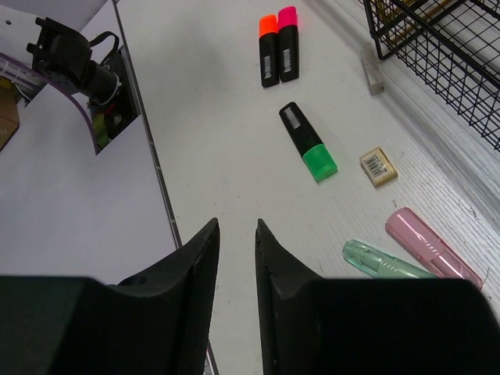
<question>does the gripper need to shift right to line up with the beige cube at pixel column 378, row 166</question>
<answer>Yes.</answer>
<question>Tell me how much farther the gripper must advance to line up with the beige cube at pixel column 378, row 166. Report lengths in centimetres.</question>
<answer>12.2 centimetres.</answer>
